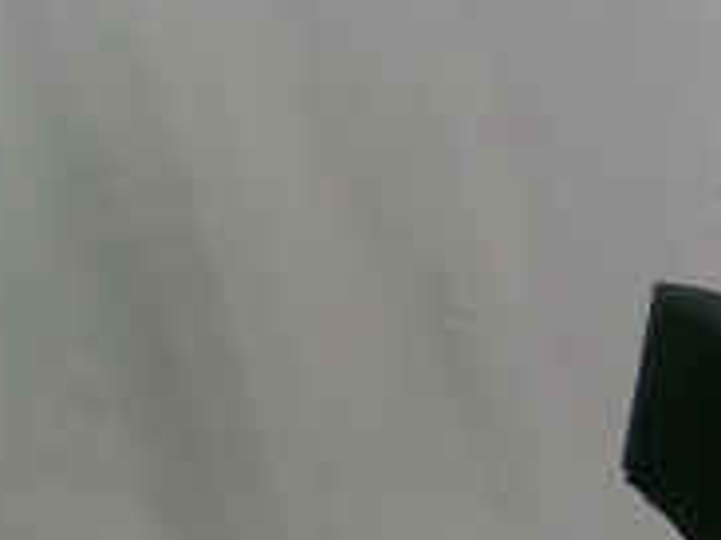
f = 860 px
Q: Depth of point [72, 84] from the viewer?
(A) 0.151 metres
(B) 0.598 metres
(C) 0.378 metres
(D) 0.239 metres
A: (A) 0.151 metres
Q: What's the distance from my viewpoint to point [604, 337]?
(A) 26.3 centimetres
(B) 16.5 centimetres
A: (B) 16.5 centimetres
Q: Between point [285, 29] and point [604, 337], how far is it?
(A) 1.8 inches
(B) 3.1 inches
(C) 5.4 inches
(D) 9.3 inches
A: (B) 3.1 inches
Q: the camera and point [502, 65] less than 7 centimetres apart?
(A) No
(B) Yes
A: (A) No
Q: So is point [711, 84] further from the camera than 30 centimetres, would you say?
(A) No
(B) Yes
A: (A) No
